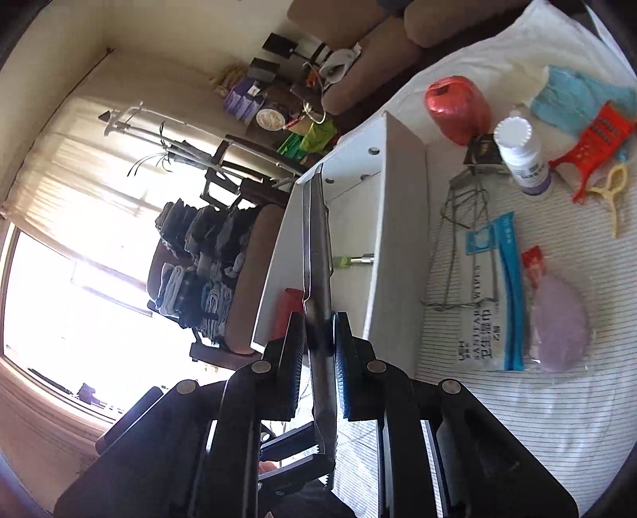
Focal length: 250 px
does the spot at x=473, y=195 exceed 40 cm in distance from the camera -> no
Camera-to-spot at x=379, y=265 range? -> 25.4 cm
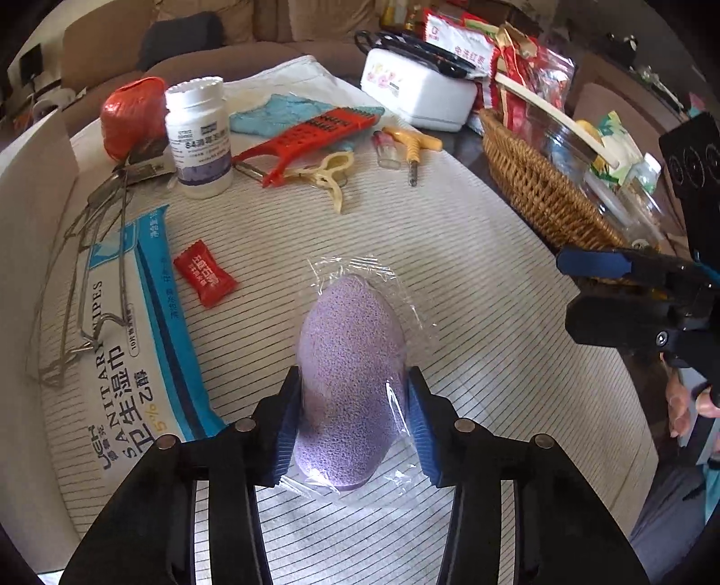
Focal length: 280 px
does the spot at x=460, y=233 exceed 9 cm in distance from the camera -> yes
Camera-to-spot at x=491, y=449 range? -> 6.4 cm
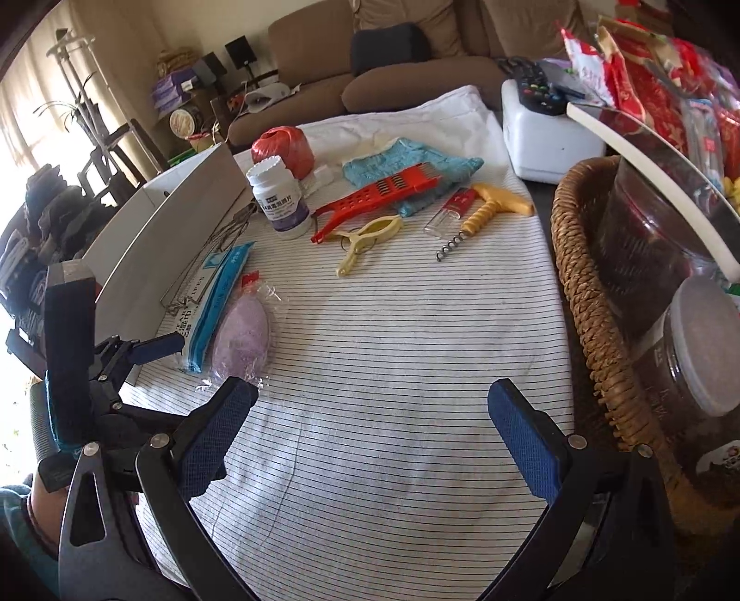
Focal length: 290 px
does the spot at x=195, y=400 exceed 10 cm in distance from the camera -> yes
Camera-to-spot at x=555, y=354 range? -> 16.6 cm
